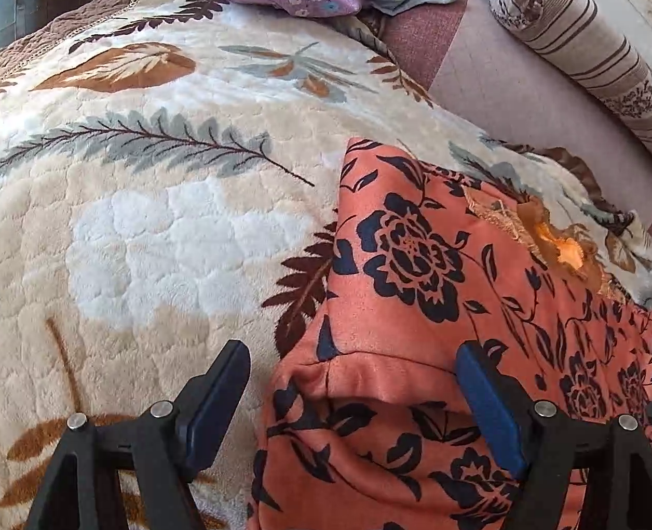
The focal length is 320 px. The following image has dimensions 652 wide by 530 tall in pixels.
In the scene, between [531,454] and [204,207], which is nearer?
[531,454]

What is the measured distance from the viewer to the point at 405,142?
0.281 meters

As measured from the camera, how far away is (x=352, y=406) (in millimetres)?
128

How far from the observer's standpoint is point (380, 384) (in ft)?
0.375

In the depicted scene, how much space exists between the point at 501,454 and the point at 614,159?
0.635 m

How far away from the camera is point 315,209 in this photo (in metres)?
0.191

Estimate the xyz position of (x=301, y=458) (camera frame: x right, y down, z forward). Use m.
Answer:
(-0.011, 0.073, 0.104)

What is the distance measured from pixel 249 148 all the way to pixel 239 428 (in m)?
0.168

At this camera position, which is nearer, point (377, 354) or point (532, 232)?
point (377, 354)

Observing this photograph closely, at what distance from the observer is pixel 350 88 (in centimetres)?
31.0

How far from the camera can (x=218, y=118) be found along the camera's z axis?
8.13 inches

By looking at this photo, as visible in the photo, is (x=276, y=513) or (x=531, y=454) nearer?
(x=531, y=454)

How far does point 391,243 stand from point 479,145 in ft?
0.981

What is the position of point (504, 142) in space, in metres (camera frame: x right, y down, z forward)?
(0.288, -0.201, 0.433)

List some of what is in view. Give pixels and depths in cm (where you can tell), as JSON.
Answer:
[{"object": "pink sheet", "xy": [519, 109], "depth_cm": 39.3}, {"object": "striped bolster cushion", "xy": [606, 74]}, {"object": "plush cream blanket", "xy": [155, 224], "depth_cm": 14.7}]

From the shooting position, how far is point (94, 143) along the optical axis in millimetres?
158

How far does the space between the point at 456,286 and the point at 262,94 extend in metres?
0.216

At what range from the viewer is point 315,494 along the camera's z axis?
0.322ft
